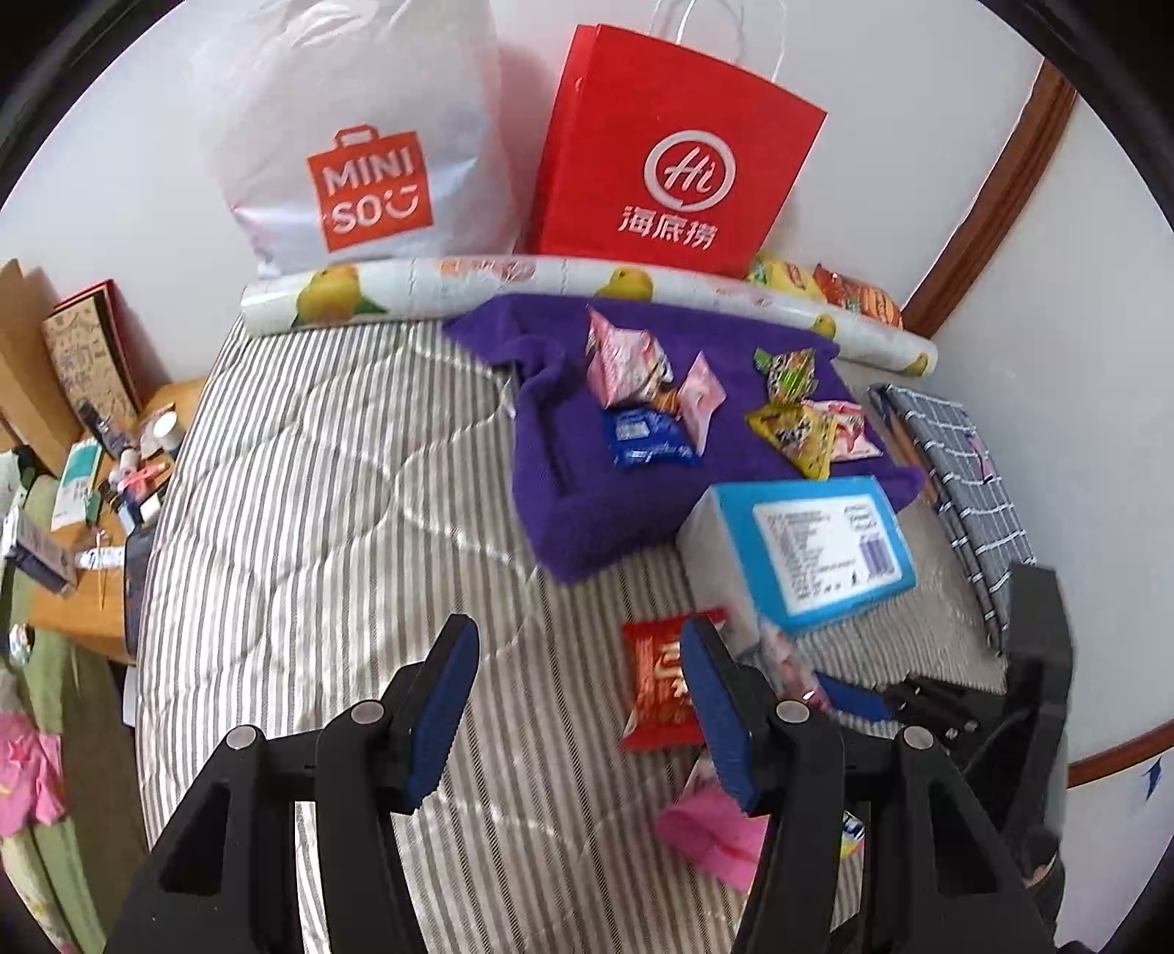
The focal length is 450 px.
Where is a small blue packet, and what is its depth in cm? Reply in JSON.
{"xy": [642, 435], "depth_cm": 30.2}
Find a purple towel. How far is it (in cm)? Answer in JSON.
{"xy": [585, 511], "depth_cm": 23.6}
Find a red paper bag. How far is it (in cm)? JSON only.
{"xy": [674, 153], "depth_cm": 29.0}
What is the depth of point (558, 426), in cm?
30.9
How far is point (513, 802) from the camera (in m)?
0.184
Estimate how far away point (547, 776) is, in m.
0.195
